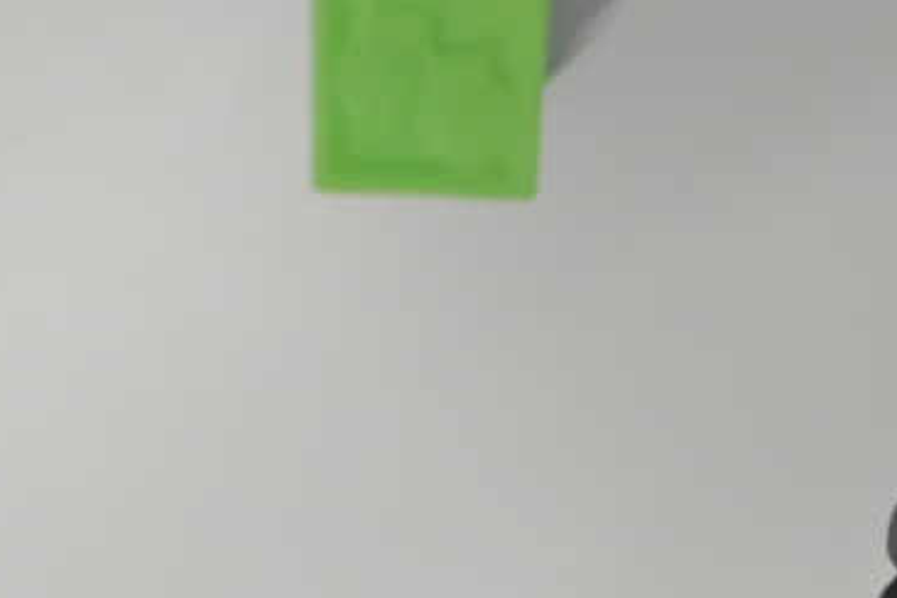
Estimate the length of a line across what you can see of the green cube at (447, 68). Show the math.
Real size ≈ 5.3 cm
Opposite edges: (315, 63), (546, 73)
Apparent size = sqrt((546 - 315)^2 + (73 - 63)^2) = 231 px
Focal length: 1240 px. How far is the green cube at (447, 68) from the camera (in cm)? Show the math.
Distance from the camera = focal length * real size / apparent size = 1240 * 5.3 / 231 = 28.5 cm
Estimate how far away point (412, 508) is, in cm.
43.5
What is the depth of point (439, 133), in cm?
29.0
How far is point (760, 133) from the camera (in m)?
0.39
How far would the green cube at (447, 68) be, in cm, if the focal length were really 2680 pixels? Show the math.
Distance from the camera = focal length * real size / apparent size = 2680 * 5.3 / 231 = 61.5 cm
